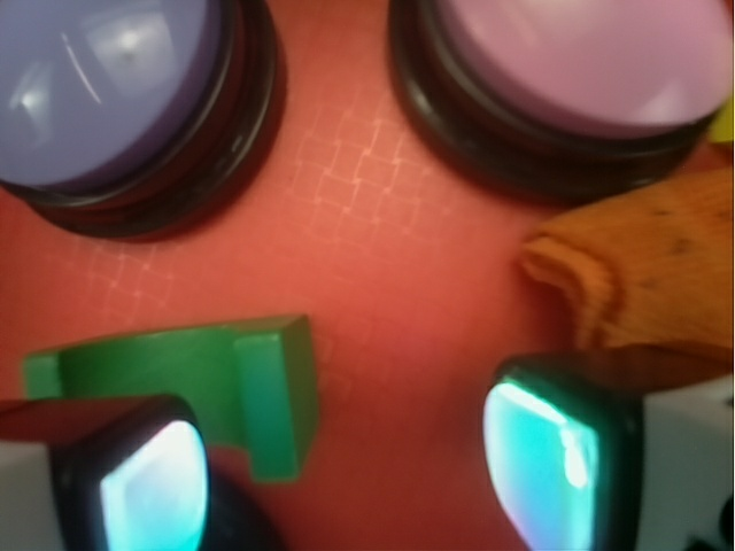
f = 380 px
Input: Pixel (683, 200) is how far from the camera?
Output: 7.7 centimeters
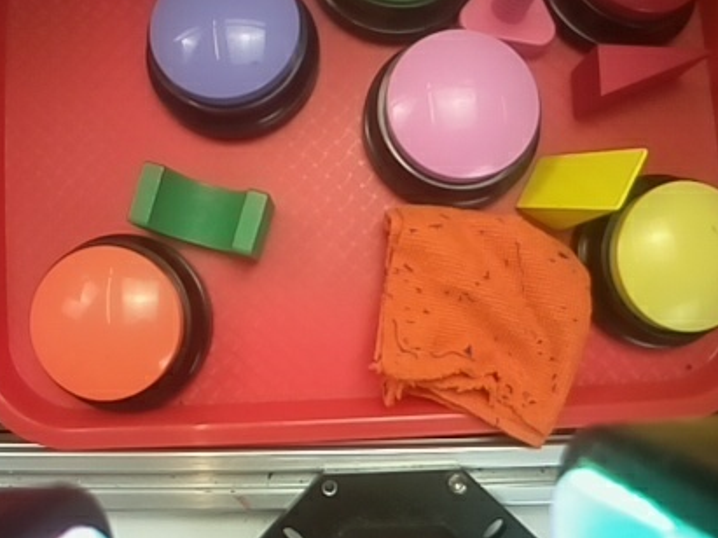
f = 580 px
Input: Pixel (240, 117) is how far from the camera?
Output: 27.7 centimeters
